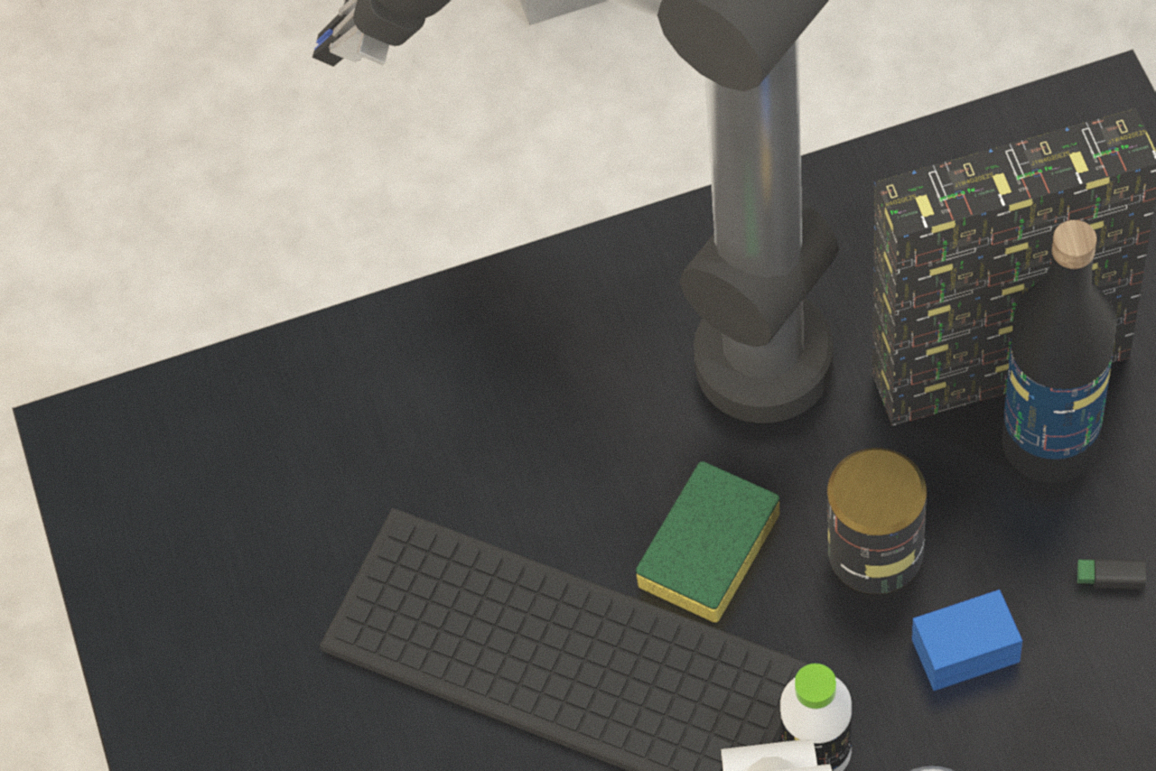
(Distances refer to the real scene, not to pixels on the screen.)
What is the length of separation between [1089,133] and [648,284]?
17.53 inches

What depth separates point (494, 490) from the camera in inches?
94.78

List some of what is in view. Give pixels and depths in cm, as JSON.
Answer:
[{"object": "sponge", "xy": [708, 541], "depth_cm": 233.7}, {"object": "plug", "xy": [1113, 573], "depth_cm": 231.0}]

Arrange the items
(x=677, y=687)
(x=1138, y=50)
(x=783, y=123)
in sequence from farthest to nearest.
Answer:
1. (x=1138, y=50)
2. (x=677, y=687)
3. (x=783, y=123)

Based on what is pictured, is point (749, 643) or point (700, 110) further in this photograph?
point (700, 110)

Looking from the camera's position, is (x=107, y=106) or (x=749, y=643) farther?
(x=107, y=106)

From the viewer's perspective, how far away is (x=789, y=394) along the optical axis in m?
2.390

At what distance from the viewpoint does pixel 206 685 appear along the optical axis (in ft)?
7.685

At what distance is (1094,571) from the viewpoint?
2315 mm

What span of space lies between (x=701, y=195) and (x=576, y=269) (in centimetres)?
12.5

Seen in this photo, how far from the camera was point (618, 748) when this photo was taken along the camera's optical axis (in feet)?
7.460

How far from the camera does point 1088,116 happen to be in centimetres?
253.9

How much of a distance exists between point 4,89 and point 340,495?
4.782ft

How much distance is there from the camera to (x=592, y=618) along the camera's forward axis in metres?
2.326

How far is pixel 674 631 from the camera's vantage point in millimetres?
2315

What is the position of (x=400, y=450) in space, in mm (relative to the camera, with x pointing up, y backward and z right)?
(-52, -2432, -144)

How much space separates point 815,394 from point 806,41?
4.295ft

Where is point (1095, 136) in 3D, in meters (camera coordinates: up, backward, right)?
(0.181, -2.191, 0.377)
